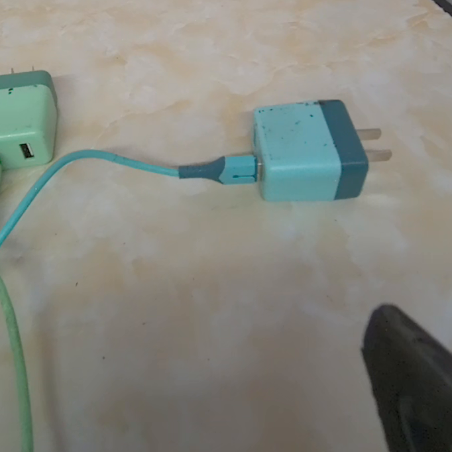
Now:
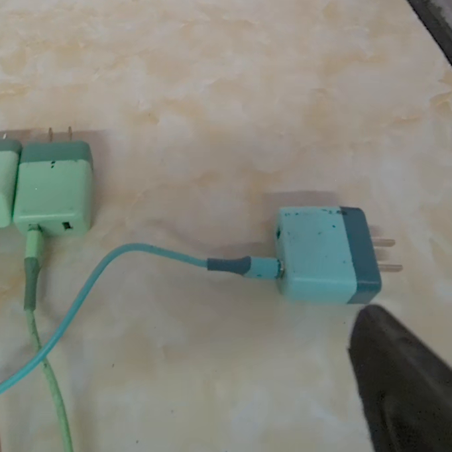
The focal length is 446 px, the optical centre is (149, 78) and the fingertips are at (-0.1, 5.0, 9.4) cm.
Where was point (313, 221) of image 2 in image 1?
[289, 114]
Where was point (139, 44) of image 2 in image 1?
[107, 3]
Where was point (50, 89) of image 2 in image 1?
[15, 47]
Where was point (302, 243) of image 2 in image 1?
[279, 134]
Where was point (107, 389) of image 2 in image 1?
[70, 308]
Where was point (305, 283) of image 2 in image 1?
[285, 171]
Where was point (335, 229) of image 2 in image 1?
[313, 118]
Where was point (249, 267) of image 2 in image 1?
[223, 168]
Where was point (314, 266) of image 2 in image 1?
[293, 153]
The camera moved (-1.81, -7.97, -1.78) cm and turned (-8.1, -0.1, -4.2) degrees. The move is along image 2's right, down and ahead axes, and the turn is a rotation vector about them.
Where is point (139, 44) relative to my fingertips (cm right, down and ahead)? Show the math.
Same point in image 1: (107, 3)
Lens distortion: small
With the camera's turn undone = (107, 3) rotated by (8.1, 0.1, 4.2) degrees = (114, -67)
Disparity in y = -67 - 44 = -111 px
Pixels from centre = -67 - 78 = -145 px
Depth = (focal length * move down - pixels from centre * move ahead) / disparity = (446 * (-7.97) - (-145) * (-1.78)) / (-111) = (-3554.62 - 258.1) / (-111) = -3812.72 / (-111) = 34.3 cm
Right of the camera = (x - centre x) * depth / focal length = (139 - 149) * 34.3 / 446 = -0.8 cm
Down from the camera = (y - centre y) * depth / focal length = (44 - 78) * 34.3 / 446 = -2.6 cm
Offset = (right, down, depth) - fingertips = (-0.8, -2.6, 34.3) - (-0.1, 5.0, 9.4) = (-0.7, -7.6, 24.9) cm
Between the fingers? no
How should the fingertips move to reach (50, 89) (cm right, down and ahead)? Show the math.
Same point in image 1: (15, 47)
Lens distortion: small
With the camera's turn undone = (15, 47) rotated by (8.1, 0.1, 4.2) degrees = (18, -27)
Disparity in y = -27 - 89 = -116 px
Pixels from centre = -27 - 78 = -105 px
Depth = (focal length * move down - pixels from centre * move ahead) / disparity = (446 * (-7.97) - (-105) * (-1.78)) / (-116) = (-3554.62 - 186.9) / (-116) = -3741.52 / (-116) = 32.3 cm
Right of the camera = (x - centre x) * depth / focal length = (50 - 149) * 32.3 / 446 = -7.2 cm
Down from the camera = (y - centre y) * depth / focal length = (89 - 78) * 32.3 / 446 = 0.8 cm
Offset = (right, down, depth) - fingertips = (-7.2, 0.8, 32.3) - (-0.1, 5.0, 9.4) = (-7.1, -4.2, 22.9) cm
Between the fingers? no
